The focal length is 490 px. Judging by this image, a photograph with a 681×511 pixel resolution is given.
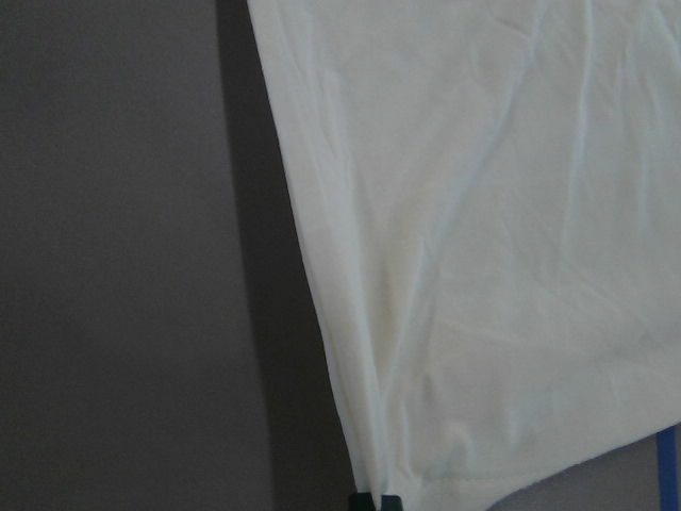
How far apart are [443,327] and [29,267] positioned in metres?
0.154

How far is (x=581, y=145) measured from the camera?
22.3 centimetres

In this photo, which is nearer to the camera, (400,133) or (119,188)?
(119,188)

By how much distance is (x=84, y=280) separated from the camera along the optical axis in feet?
0.570

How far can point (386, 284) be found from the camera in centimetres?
19.5

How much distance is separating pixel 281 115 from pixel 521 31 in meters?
0.115

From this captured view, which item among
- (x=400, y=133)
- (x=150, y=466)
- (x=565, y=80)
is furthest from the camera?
(x=565, y=80)

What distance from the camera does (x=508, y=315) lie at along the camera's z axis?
208mm

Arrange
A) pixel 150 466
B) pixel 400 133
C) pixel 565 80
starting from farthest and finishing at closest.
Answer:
1. pixel 565 80
2. pixel 400 133
3. pixel 150 466

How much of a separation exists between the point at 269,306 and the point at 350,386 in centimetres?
4.5

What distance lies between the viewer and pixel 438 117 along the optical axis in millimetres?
206

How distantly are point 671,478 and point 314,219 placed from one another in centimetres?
20.0

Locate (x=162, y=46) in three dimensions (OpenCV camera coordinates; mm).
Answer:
(-66, -78, 182)

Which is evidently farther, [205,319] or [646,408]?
[646,408]

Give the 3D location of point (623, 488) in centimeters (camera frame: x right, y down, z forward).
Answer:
(12.4, 10.1, 21.7)

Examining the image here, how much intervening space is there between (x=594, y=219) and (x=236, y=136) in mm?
160

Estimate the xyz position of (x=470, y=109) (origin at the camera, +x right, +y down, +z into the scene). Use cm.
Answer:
(5.5, -6.3, 20.9)

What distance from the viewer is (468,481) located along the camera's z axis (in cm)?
19.8

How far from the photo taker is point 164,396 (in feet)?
0.585

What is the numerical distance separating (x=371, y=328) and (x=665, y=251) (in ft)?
0.484

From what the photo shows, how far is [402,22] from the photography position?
20.3cm

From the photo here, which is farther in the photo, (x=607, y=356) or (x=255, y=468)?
(x=607, y=356)

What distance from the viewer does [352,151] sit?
196 mm
